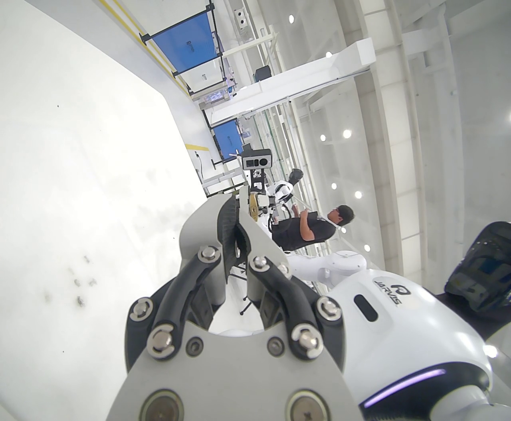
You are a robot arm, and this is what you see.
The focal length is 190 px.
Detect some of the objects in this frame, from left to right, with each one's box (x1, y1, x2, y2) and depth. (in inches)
- blue partition panel: [152, 11, 217, 73], 125.8 in
- blue partition panel: [213, 120, 243, 159], 204.3 in
- gray camera device: [240, 144, 272, 171], 16.2 in

